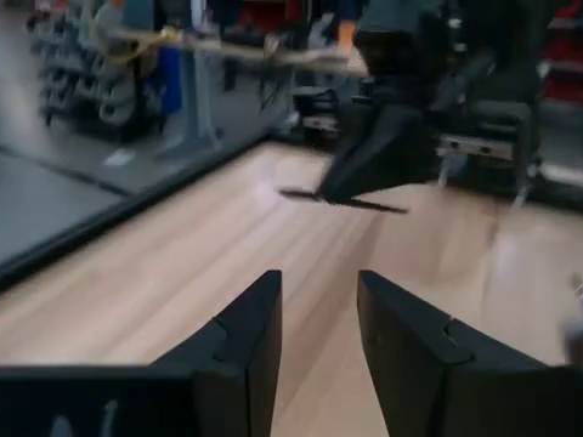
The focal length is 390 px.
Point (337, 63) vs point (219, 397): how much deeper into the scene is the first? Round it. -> Approx. 178cm.
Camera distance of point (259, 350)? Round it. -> Approx. 7cm.
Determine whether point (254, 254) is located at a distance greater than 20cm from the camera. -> Yes.
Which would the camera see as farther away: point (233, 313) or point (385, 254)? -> Point (385, 254).
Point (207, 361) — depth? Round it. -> Approx. 6cm.
